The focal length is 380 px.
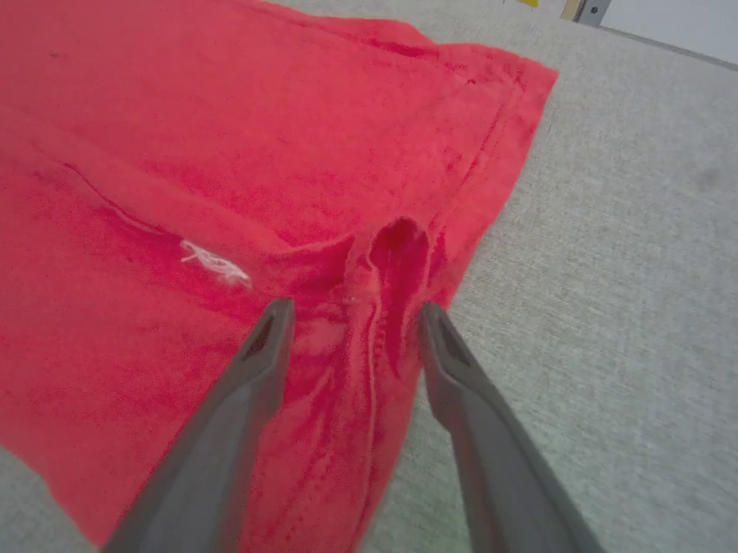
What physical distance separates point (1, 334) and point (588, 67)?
0.903 ft

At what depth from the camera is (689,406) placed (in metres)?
0.11

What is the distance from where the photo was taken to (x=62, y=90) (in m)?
0.16

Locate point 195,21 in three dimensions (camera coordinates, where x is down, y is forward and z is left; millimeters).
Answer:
(-136, 191, 92)

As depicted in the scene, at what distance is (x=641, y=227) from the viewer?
143 millimetres

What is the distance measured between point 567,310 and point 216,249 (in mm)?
115

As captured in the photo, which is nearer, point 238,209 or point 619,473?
point 619,473

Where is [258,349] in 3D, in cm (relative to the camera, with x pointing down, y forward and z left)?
(1.7, 8.8, 2.6)

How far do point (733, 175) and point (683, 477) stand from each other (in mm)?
131

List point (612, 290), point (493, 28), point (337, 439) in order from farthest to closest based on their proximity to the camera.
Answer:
point (493, 28) > point (612, 290) > point (337, 439)

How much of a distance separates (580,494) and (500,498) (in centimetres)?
5.4

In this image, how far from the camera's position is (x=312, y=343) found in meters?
0.11

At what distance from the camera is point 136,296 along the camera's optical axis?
117 mm

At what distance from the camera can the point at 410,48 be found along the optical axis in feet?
0.58

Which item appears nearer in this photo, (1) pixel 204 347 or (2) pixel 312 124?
(1) pixel 204 347

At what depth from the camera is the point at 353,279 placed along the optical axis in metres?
0.12

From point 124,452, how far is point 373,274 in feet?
0.28

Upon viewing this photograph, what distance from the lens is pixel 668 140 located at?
0.558ft

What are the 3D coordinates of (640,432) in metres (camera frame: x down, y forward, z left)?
(0.043, 0.108, -0.075)

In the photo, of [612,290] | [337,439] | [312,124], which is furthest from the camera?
[312,124]

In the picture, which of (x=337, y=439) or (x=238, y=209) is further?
(x=238, y=209)

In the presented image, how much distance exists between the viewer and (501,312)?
12.2 cm
